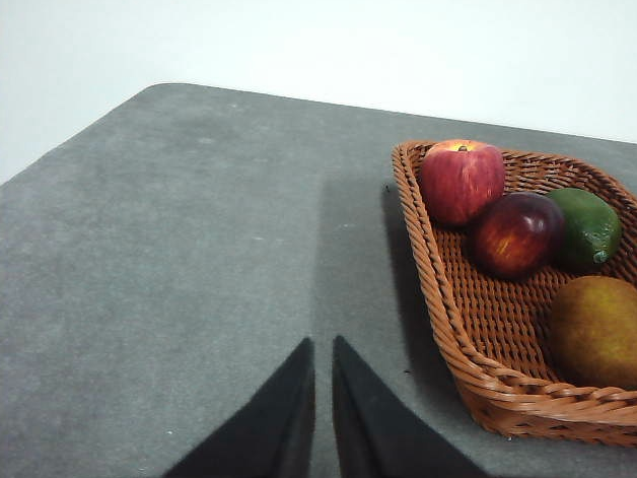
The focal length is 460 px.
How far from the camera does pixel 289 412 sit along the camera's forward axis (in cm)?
8.4

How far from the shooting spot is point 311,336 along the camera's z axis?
286 millimetres

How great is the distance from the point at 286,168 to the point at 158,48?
33.4 centimetres

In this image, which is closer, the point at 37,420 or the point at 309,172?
the point at 37,420

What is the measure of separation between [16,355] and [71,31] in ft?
1.889

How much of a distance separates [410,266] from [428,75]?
1.382ft

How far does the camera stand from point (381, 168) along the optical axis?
519 mm

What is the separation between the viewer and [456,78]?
0.679 meters

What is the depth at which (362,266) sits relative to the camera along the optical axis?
35.5 cm

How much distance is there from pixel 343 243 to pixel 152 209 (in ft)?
0.535

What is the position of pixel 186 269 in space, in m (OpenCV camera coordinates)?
(-0.094, 0.022, 0.328)

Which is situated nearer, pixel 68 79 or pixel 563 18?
pixel 563 18

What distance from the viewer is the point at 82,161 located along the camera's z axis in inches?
17.72

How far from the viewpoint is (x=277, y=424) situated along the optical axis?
0.080 metres

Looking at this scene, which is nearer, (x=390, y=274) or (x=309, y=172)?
(x=390, y=274)

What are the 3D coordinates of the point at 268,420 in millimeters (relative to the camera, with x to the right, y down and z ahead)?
(-9, 32, 82)

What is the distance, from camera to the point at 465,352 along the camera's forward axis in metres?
0.204
